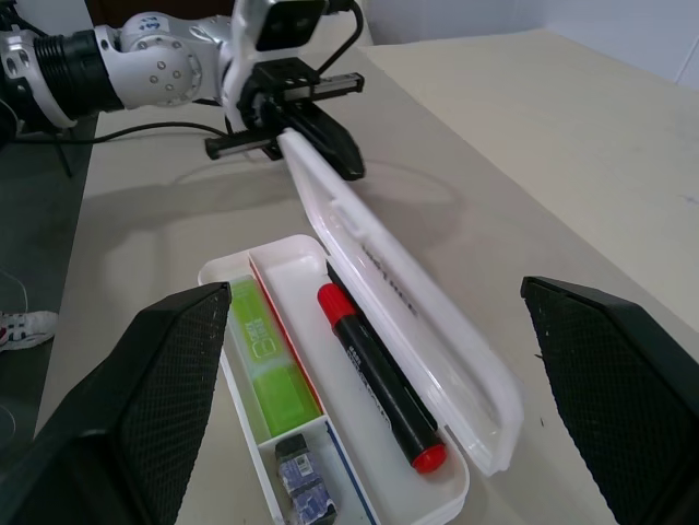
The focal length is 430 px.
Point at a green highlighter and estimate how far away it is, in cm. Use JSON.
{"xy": [280, 385], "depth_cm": 22.9}
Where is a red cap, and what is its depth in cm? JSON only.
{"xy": [335, 305], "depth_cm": 26.8}
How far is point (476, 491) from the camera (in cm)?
20.9
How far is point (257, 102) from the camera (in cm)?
28.0
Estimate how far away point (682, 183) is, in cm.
41.4
